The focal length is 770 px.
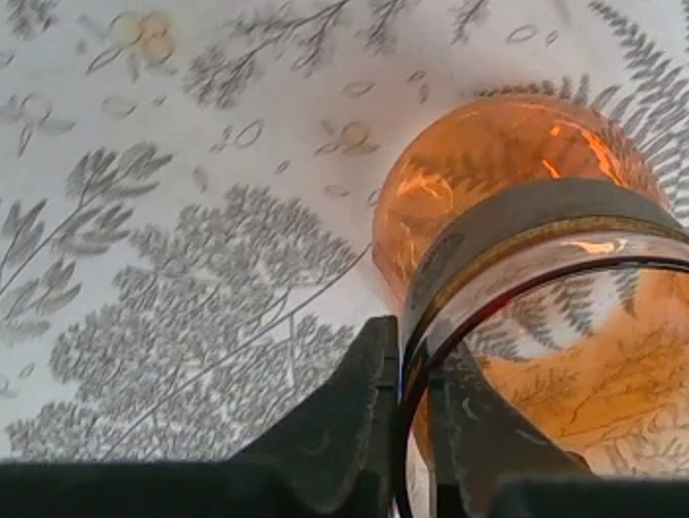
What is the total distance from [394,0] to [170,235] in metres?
0.101

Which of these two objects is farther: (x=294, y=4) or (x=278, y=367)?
(x=278, y=367)

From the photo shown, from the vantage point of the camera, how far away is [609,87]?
0.755 ft

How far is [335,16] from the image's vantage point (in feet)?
0.733

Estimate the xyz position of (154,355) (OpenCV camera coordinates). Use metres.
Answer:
(-0.063, 0.032, 0.268)

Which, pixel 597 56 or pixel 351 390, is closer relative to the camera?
pixel 351 390

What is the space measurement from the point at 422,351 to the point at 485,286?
14 millimetres

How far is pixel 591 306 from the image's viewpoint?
15.0 cm

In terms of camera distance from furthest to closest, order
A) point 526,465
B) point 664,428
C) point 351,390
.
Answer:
point 664,428, point 351,390, point 526,465

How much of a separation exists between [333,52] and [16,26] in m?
0.090

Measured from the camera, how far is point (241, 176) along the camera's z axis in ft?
0.796

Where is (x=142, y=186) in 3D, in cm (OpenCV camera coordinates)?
(-6.2, -2.3, 24.4)

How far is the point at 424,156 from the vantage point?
0.230 meters

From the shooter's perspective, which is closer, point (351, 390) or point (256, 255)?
point (351, 390)

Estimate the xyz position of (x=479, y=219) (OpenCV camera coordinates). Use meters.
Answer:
(0.026, -0.008, 0.147)

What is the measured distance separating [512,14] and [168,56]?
0.335 ft

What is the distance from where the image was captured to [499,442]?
0.086 metres

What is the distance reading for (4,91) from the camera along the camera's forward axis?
0.233 meters

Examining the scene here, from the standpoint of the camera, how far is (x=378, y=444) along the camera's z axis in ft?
0.299

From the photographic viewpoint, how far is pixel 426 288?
139mm

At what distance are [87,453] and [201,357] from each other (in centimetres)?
5.8

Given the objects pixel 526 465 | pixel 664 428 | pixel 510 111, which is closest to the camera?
pixel 526 465
